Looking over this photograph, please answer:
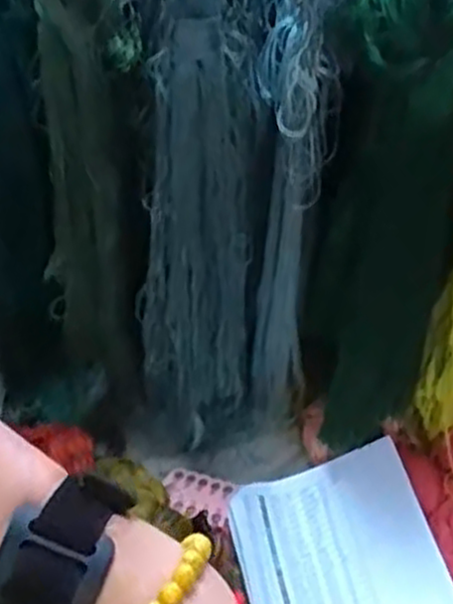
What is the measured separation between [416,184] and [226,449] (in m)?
0.422

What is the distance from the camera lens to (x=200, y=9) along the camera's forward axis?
22.54 inches

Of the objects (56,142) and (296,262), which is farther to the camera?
(296,262)

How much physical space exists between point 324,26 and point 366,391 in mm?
390

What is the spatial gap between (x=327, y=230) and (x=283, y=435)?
1.022 ft

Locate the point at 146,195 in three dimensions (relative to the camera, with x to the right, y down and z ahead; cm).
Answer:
(-7.7, -10.3, 72.2)

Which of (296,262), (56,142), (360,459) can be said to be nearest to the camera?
(56,142)

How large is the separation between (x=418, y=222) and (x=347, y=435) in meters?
0.263

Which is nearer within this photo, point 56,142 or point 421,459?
point 56,142

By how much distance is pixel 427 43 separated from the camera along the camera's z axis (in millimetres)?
521

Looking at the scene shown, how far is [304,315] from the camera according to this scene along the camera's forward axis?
2.800 feet

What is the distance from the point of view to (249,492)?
0.864 m

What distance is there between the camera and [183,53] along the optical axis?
0.608m

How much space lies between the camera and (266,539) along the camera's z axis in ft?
2.749

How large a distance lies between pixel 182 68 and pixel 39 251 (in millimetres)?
277

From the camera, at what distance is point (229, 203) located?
0.712 meters

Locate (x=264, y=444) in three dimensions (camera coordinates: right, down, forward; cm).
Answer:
(4.8, 17.7, 95.7)

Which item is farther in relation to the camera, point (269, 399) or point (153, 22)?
point (269, 399)

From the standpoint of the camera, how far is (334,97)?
67.5 centimetres

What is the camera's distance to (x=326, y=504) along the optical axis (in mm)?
859

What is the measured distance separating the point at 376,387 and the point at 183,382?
0.215 metres

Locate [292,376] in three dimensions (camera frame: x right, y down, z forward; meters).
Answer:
(0.080, 0.089, 0.924)

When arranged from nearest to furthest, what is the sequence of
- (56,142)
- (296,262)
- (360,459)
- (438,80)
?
(438,80), (56,142), (296,262), (360,459)
